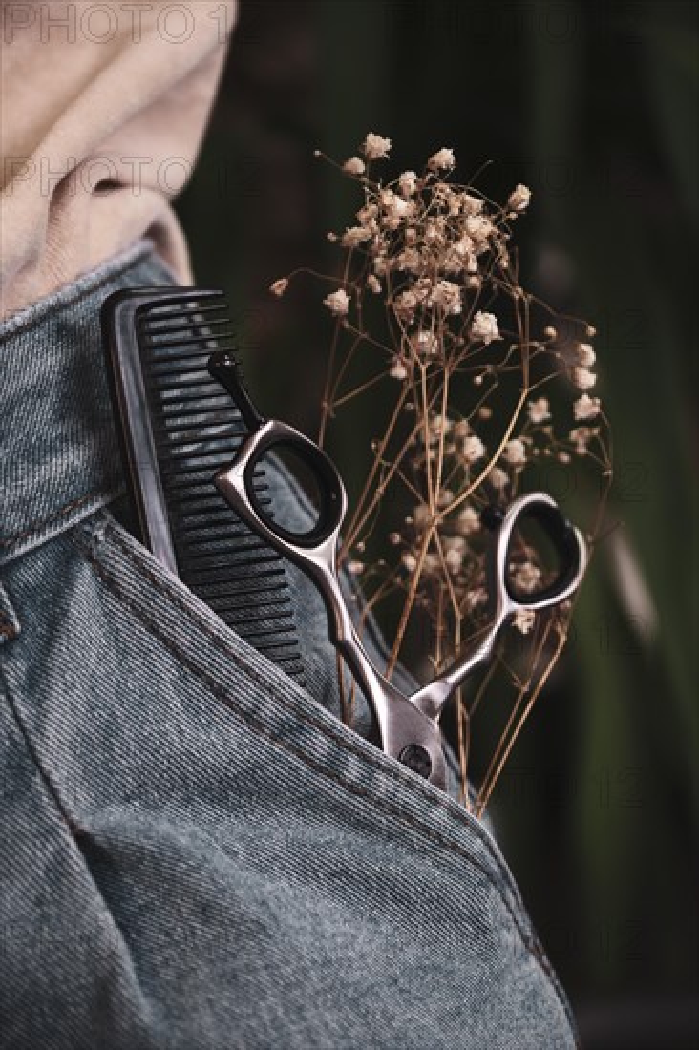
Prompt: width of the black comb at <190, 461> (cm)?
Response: That'd be about 2.9 cm.

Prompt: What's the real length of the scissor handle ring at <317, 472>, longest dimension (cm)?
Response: Roughly 3.0 cm at its longest.

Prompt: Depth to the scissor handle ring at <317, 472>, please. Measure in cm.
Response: It's roughly 47.0 cm from the lens.

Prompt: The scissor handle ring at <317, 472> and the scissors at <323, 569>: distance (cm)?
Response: That's roughly 2.3 cm.

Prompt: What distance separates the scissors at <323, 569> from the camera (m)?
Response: About 0.464 m.

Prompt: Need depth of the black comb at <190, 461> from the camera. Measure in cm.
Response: 49.5 cm or so.

